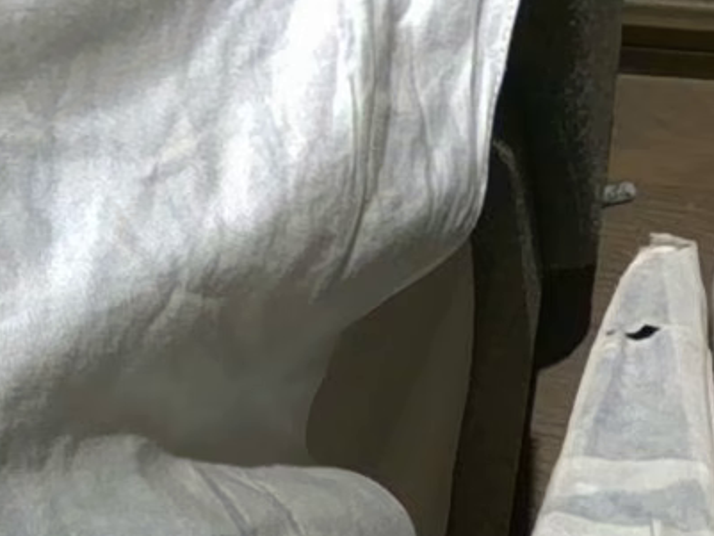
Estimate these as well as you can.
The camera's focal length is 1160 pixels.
Checking the spot at pixel (164, 476) against the spot at pixel (40, 483), the one with less depth is the spot at pixel (40, 483).
Between the spot at pixel (146, 495) and the spot at pixel (632, 139), the lens is nearest to the spot at pixel (146, 495).
The range from the camera to the spot at pixel (141, 205) is 19.2 centimetres.
Measured from the camera, the spot at pixel (357, 114) is 22.7 centimetres away.
The spot at pixel (52, 428) appears at a camera distance of 18.0 centimetres.
In the real scene, the spot at pixel (141, 205) and the spot at pixel (164, 476) are separated by 4.7 centimetres, point to point.
